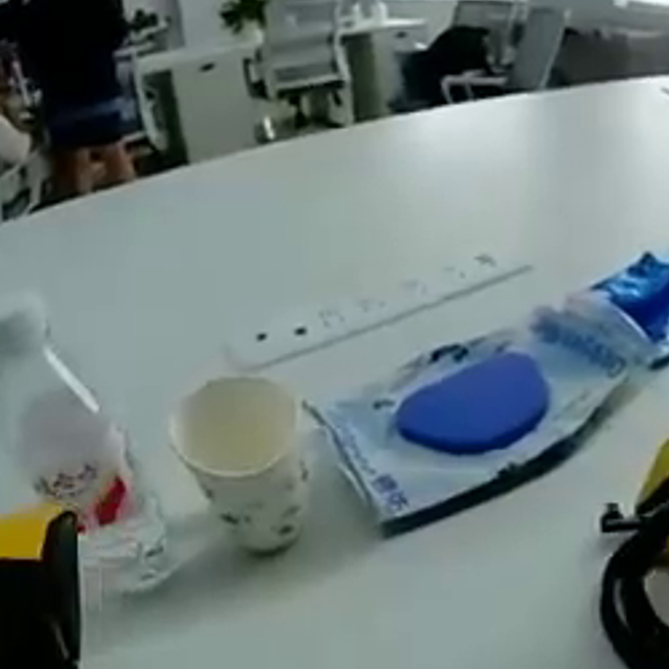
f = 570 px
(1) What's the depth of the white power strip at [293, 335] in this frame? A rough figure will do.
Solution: 47 centimetres or so.
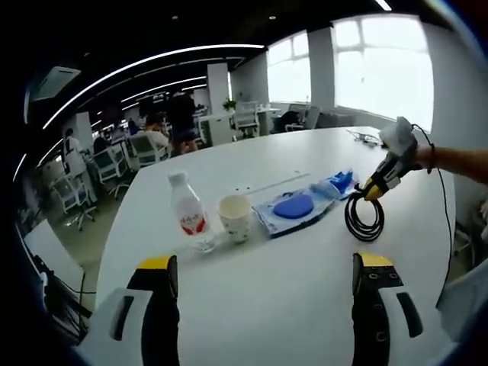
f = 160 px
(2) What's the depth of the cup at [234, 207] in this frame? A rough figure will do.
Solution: 33 centimetres or so.
